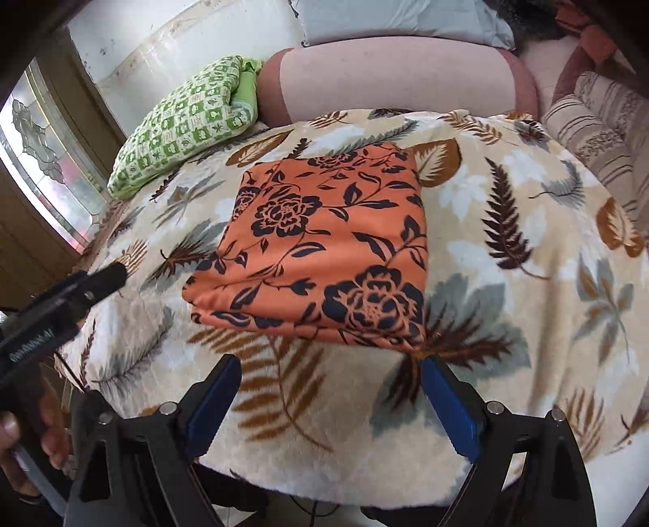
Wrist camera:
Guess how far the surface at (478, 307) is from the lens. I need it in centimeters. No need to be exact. About 21 centimeters.
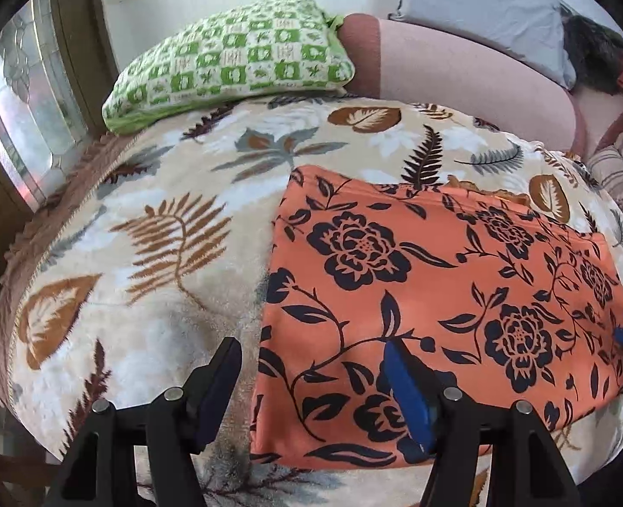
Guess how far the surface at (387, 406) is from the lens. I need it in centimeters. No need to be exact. About 14 centimeters.
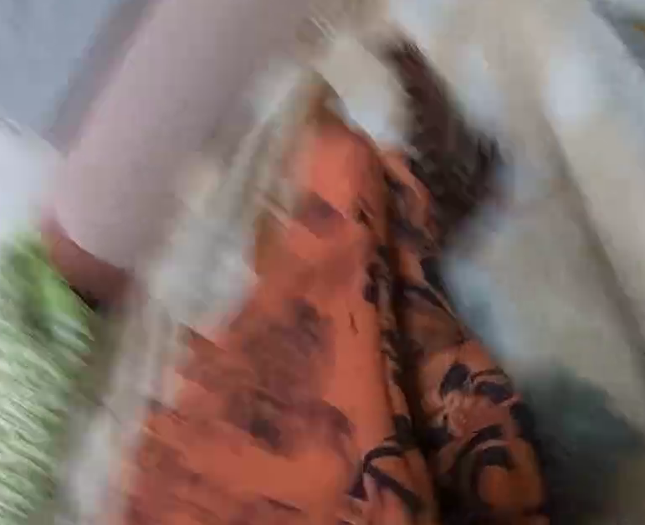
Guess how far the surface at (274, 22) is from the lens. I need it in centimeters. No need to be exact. About 61 centimeters.
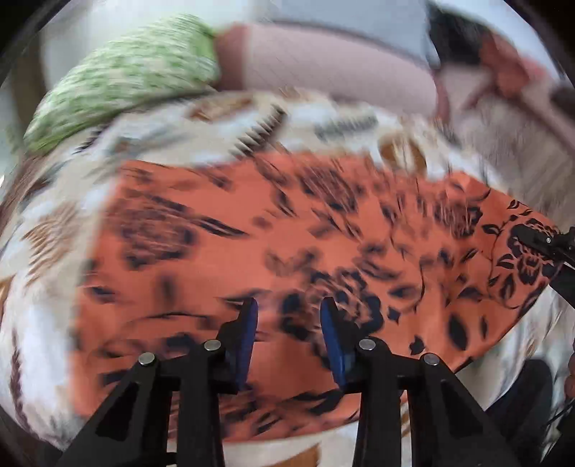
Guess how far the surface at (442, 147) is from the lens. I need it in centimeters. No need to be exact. About 42 centimeters.
